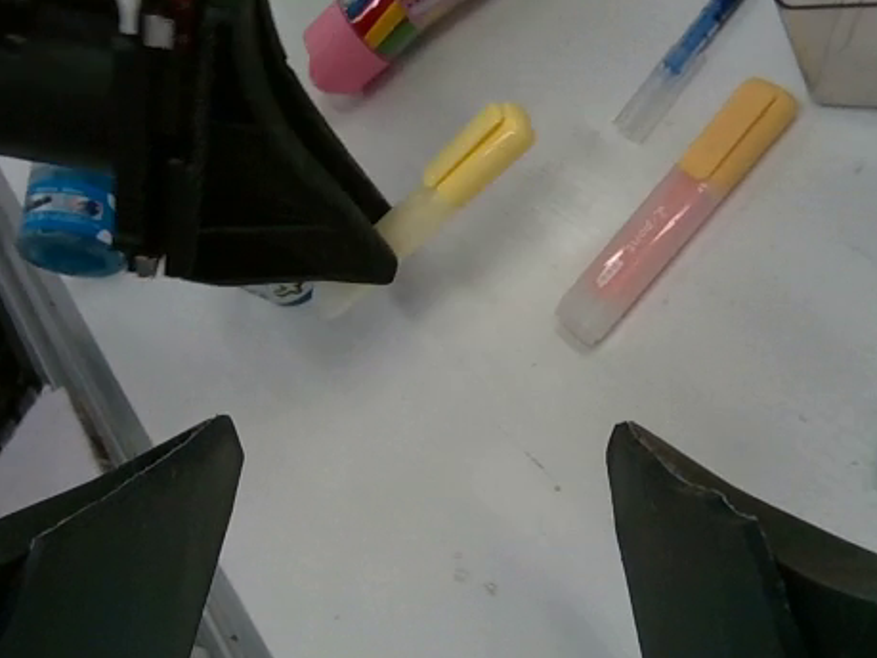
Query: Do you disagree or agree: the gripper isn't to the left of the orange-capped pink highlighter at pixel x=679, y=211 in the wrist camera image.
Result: Disagree
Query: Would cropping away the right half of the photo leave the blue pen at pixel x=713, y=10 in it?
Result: No
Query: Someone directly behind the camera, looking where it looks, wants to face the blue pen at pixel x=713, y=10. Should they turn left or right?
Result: Right
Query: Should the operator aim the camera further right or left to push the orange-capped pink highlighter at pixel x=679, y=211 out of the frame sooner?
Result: Left
